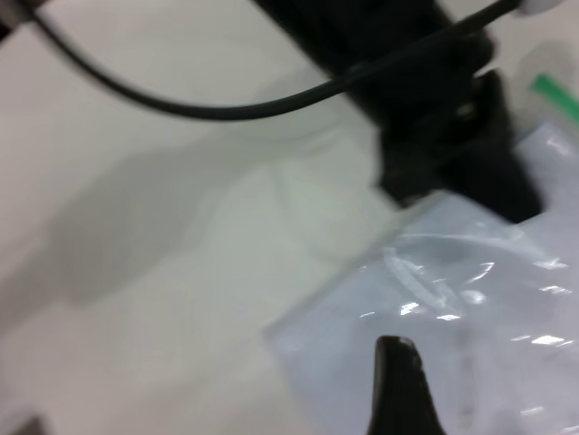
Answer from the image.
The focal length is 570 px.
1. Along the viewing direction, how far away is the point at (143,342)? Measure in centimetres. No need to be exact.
Approximately 41 cm
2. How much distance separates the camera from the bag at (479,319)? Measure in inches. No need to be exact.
Approximately 13 in
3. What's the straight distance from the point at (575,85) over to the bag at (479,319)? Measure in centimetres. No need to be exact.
Approximately 15 cm
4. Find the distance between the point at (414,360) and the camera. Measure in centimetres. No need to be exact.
Approximately 11 cm
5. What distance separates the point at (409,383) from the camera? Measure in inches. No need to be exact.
Approximately 4 in
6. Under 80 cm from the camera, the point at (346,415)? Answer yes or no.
Yes
